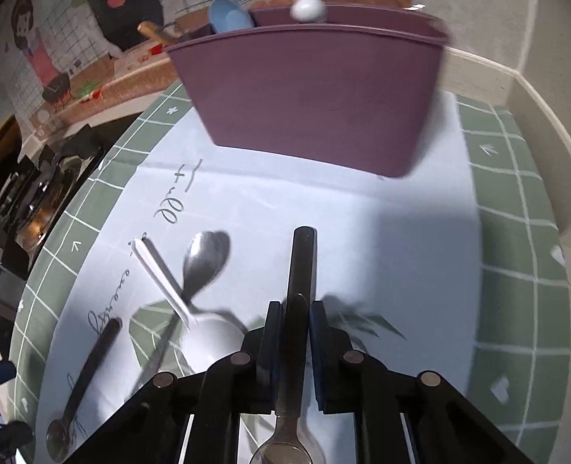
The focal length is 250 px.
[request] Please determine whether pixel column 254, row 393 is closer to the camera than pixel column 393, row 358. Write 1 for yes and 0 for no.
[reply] 1
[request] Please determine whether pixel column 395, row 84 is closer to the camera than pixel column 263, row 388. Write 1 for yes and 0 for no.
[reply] 0
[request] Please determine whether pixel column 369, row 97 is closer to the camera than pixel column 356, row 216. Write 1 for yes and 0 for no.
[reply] 1
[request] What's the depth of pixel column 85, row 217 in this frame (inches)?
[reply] 7.9 inches
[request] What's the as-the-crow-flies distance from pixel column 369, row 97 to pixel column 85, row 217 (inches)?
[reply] 10.6 inches
